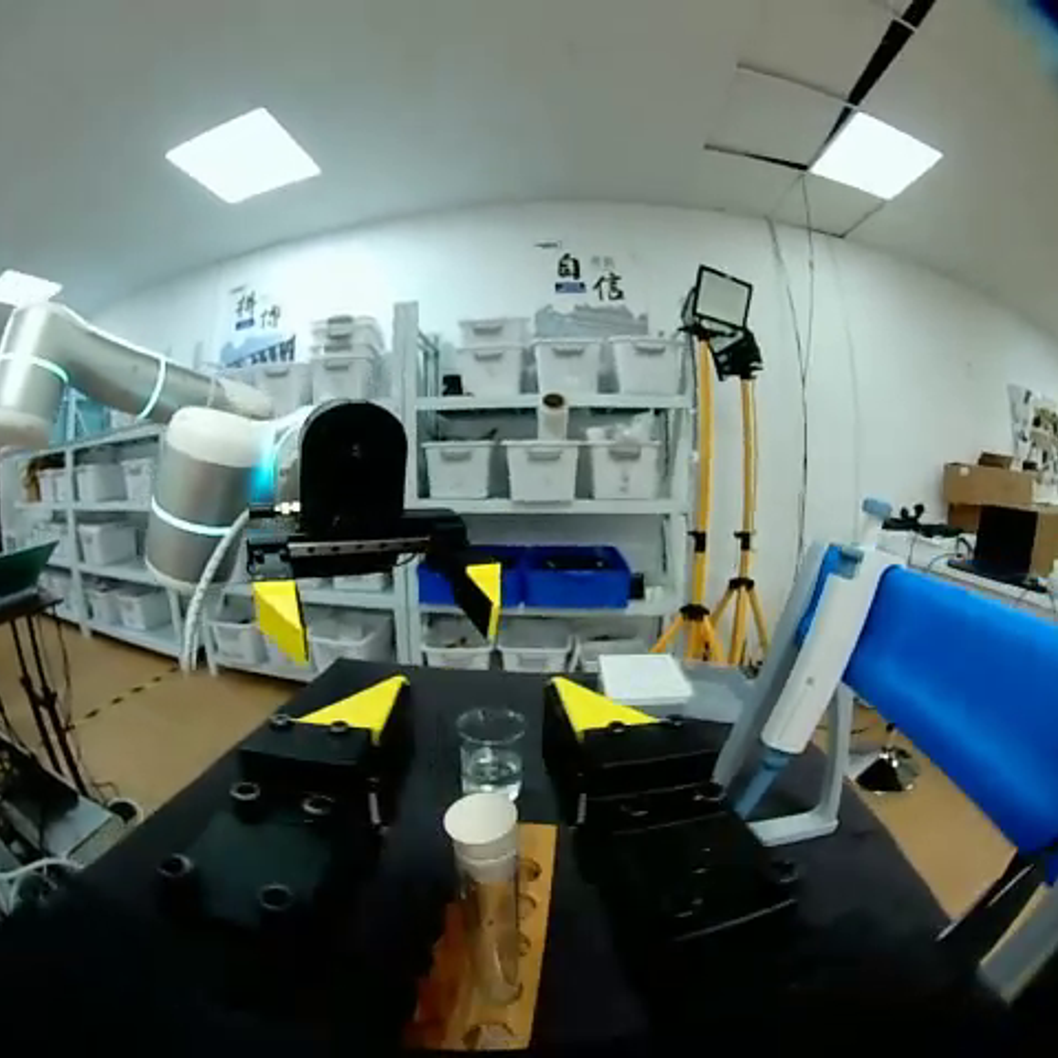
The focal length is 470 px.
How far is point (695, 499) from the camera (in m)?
1.658
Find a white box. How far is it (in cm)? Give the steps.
Pixel: (459, 463)
Edges: (428, 469), (490, 469)
Apparent size = 490 - 428 = 62 px
Actual size ≈ 25.1 cm
Depth = focal length × actual size / apparent size = 470 × 25.1 / 62 = 190.3 cm
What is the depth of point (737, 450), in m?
2.118
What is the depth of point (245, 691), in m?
2.008
